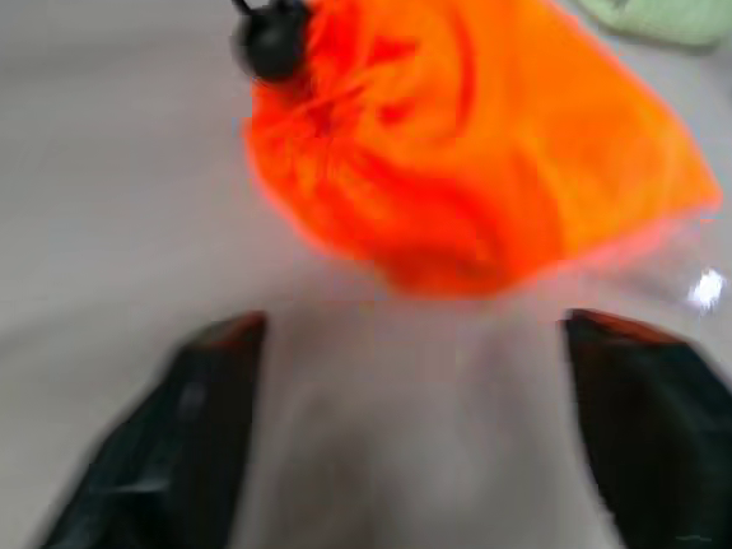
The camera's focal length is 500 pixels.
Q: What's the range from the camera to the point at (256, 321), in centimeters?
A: I'd estimate 9.5 cm.
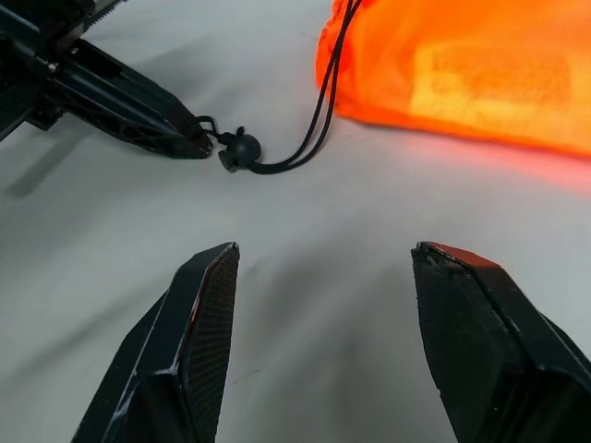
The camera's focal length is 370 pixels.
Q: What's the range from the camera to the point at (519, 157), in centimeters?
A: I'd estimate 18.5 cm.
